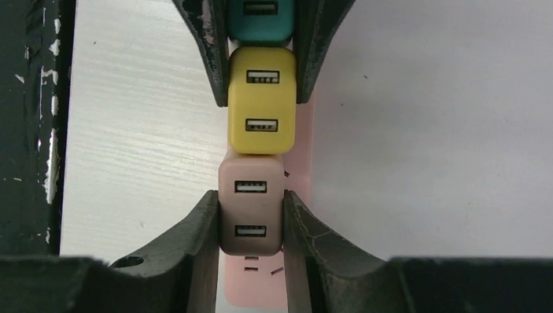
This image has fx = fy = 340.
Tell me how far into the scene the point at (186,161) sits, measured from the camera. about 0.204 metres
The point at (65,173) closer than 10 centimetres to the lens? no
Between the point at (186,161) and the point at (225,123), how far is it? about 0.033 metres
